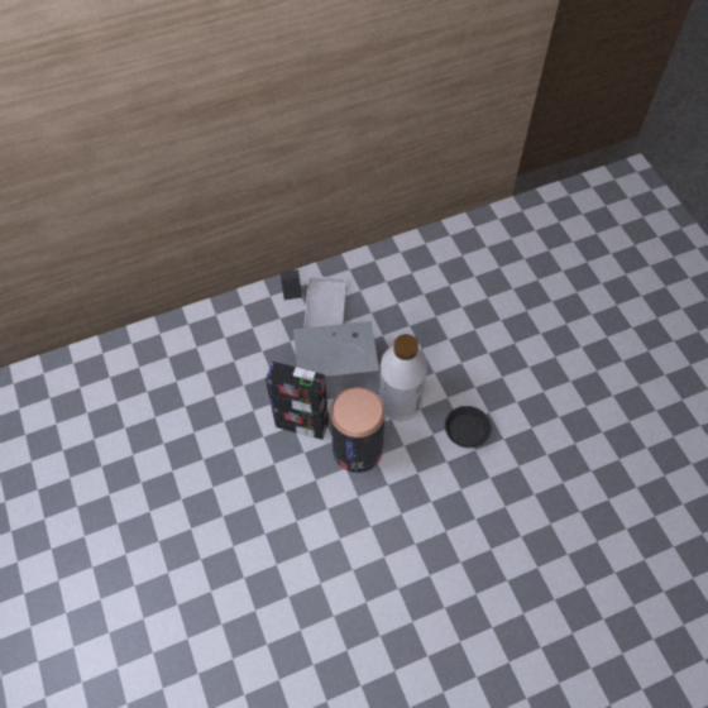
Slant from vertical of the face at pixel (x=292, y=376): 90°
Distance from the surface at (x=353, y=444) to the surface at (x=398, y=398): 10cm
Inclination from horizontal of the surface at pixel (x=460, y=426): 0°
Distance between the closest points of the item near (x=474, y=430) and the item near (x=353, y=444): 8cm
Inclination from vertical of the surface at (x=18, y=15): 0°
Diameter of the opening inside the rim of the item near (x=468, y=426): 6cm
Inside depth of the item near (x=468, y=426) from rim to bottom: 1cm
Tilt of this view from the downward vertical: 30°
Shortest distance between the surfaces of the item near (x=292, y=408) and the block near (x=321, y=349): 2cm
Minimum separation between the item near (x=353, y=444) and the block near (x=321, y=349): 5cm
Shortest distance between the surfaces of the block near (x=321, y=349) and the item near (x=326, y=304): 2cm
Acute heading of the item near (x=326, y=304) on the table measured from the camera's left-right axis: 87°
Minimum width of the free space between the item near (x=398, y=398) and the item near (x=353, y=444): 3cm
